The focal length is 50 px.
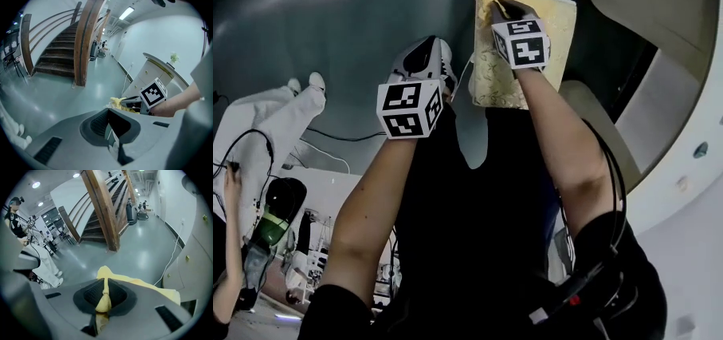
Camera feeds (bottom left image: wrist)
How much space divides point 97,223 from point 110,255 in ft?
3.640

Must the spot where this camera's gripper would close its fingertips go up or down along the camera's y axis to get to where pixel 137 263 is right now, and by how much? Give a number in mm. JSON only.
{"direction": "down", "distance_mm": 60}

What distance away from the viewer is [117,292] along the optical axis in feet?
0.245

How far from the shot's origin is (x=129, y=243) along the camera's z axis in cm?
85.0

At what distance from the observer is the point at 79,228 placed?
58.70 inches

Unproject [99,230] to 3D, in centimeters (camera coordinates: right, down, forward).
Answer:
(-17.4, -59.7, 118.0)

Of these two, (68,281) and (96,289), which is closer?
(96,289)

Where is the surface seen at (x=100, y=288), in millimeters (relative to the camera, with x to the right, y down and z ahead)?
(-12, 72, 93)

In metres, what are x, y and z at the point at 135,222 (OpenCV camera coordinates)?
(1.036, -1.114, 1.453)

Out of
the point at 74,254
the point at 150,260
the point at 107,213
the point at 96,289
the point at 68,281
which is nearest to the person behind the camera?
the point at 96,289

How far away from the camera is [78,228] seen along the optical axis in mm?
1474

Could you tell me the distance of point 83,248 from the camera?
4.032ft

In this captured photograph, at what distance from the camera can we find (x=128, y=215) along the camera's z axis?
4.079 ft

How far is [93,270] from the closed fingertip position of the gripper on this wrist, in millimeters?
627

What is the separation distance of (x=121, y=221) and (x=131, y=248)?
700 millimetres

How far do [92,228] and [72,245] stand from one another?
118.2cm

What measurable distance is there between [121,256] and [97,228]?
93.2 centimetres

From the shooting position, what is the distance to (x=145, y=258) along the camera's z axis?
1.824 ft

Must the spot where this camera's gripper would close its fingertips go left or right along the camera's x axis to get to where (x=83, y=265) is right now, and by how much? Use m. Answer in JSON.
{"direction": "left", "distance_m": 0.397}

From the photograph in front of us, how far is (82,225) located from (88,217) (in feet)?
1.336

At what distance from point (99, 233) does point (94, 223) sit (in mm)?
505

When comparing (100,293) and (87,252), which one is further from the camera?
(87,252)

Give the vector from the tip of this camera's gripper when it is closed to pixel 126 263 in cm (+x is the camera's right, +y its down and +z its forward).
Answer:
(26.4, 7.1, 49.5)

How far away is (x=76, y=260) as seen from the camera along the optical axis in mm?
985

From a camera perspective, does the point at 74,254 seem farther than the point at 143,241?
Yes

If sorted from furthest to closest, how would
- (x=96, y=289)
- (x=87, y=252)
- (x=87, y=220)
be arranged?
1. (x=87, y=220)
2. (x=87, y=252)
3. (x=96, y=289)

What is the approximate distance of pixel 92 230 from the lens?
51.94 inches
